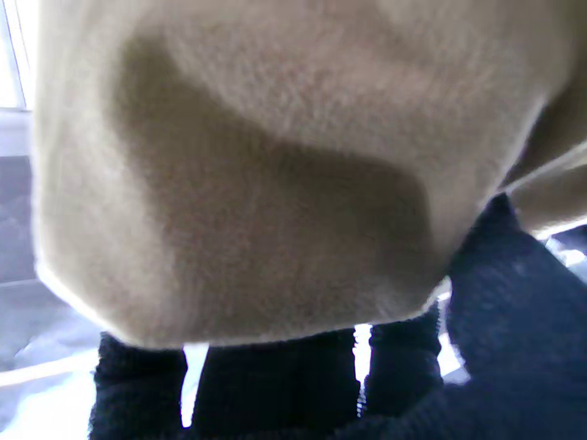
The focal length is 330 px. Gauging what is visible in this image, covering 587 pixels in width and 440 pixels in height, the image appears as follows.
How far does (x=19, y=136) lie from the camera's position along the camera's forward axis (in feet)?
1.413

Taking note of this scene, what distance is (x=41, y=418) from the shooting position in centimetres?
55.2

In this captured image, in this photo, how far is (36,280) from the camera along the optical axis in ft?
1.582

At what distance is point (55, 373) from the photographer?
534 millimetres

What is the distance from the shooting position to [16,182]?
442 mm

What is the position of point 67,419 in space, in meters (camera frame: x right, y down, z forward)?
(-0.382, 0.339, 0.571)

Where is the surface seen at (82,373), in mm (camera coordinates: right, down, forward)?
(-342, 251, 550)

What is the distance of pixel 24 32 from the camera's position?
40.4 cm

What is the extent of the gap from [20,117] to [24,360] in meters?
0.356

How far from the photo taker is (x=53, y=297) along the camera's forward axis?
0.498 metres

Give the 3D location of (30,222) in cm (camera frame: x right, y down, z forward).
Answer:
(-35.3, 0.4, 46.0)

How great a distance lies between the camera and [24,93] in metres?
0.421

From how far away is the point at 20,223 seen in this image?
45.6 cm
